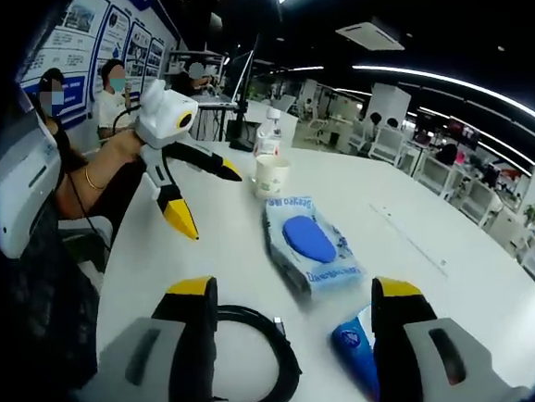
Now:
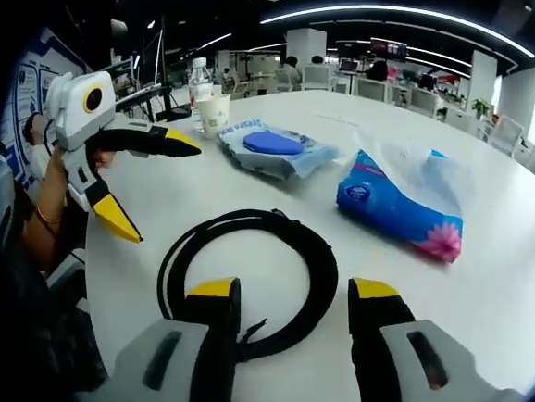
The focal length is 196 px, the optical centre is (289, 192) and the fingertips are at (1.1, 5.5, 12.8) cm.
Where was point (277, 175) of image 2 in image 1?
[296, 282]
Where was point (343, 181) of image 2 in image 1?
[344, 323]
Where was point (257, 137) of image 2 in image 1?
[299, 228]
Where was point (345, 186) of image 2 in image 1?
[343, 329]
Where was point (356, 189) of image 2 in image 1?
[350, 335]
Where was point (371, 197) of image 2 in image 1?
[358, 347]
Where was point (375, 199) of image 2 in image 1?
[360, 350]
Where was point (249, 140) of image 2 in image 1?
[289, 229]
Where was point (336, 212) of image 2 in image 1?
[329, 342]
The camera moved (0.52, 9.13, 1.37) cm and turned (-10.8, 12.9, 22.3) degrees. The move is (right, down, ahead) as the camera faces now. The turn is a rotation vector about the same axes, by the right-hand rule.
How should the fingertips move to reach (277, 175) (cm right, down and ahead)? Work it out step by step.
Match in image 1: (296, 282)
Lens distortion: too large to triangulate
Estimated depth ≈ 23.7 cm
Right of the camera = (x - centre x) × depth / focal length = (277 - 289) × 23.7 / 196 = -1.5 cm
Down from the camera = (y - centre y) × depth / focal length = (175 - 192) × 23.7 / 196 = -2.1 cm
Offset = (right, down, depth) - fingertips = (-1.5, -2.1, 23.7) - (1.1, 5.5, 12.8) = (-2.6, -7.6, 10.9) cm
Would closing now pinch that exact spot? no
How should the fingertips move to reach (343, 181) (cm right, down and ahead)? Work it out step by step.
Match in image 1: (344, 323)
Lens distortion: too large to triangulate
Estimated depth ≈ 18.8 cm
Right of the camera ≈ 5.3 cm
Down from the camera ≈ -1.2 cm
Offset = (right, down, depth) - fingertips = (5.3, -1.2, 18.8) - (1.1, 5.5, 12.8) = (4.2, -6.7, 6.0) cm
Would closing now pinch that exact spot? no
